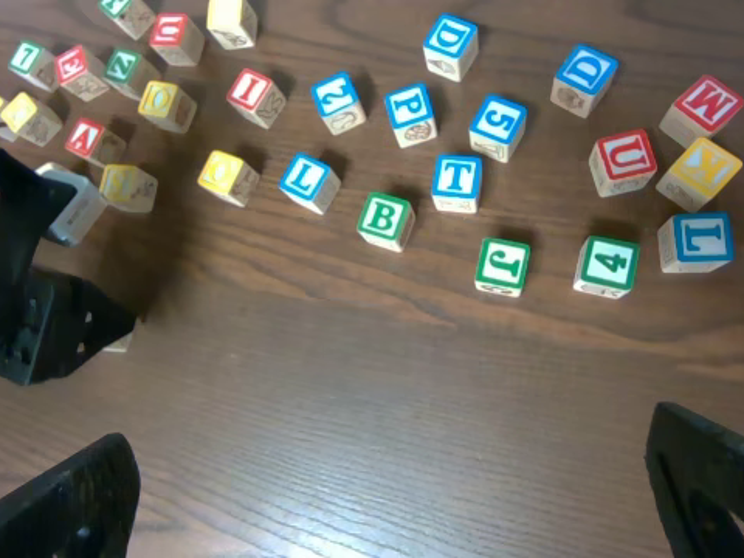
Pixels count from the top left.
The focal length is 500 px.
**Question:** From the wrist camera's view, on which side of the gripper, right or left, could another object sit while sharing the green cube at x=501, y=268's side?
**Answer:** Right

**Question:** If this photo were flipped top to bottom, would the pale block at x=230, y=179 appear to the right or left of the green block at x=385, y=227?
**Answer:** Left

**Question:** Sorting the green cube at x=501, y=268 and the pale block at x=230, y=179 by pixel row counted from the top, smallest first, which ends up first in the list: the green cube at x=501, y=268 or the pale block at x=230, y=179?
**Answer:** The pale block

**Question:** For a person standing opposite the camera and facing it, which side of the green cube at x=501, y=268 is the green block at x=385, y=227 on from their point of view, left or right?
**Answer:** Right

